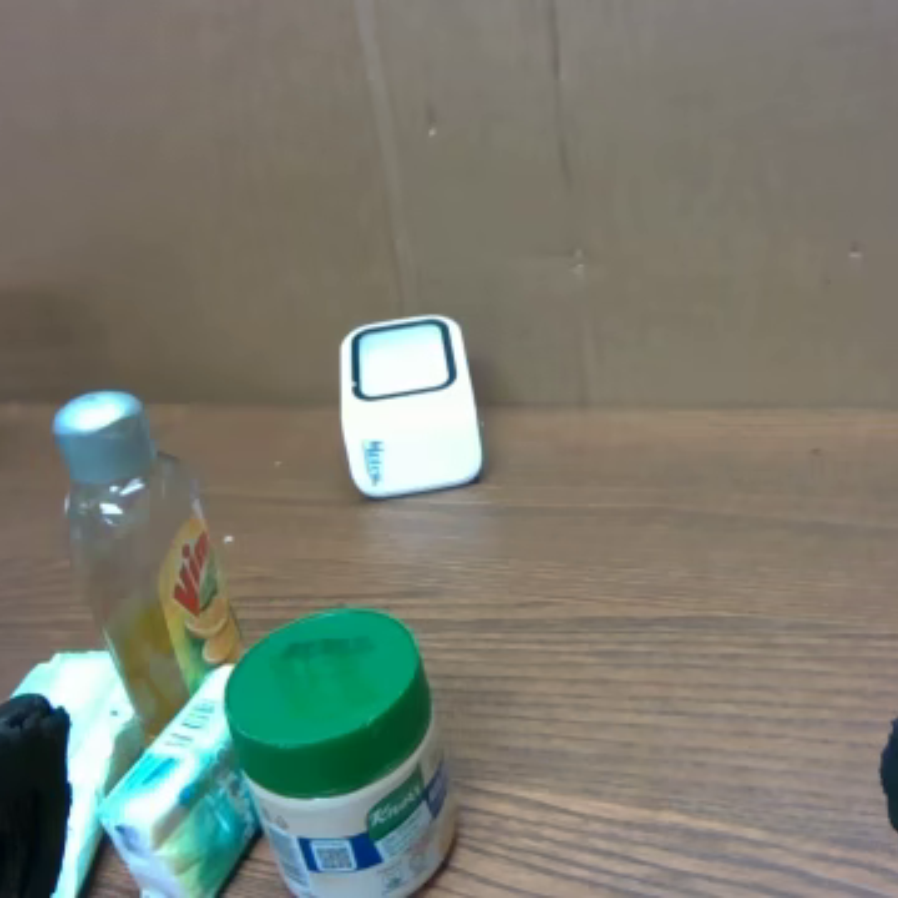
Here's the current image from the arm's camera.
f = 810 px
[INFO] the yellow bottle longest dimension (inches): 5.0
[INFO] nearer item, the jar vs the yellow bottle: jar
